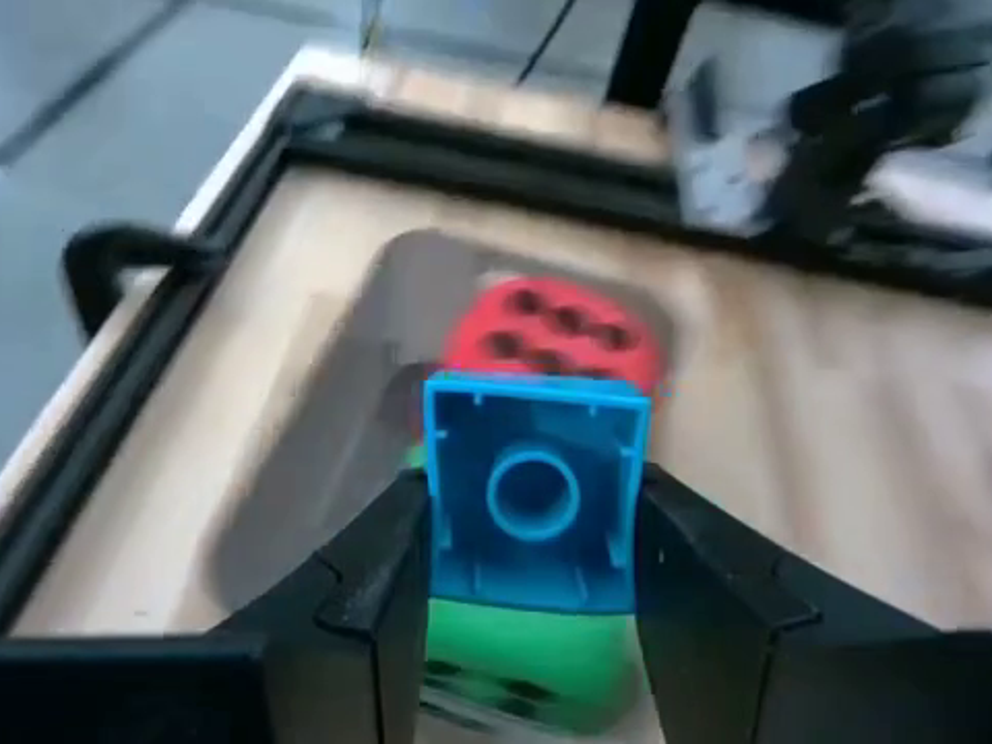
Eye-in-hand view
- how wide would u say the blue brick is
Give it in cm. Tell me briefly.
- It's about 3 centimeters across.
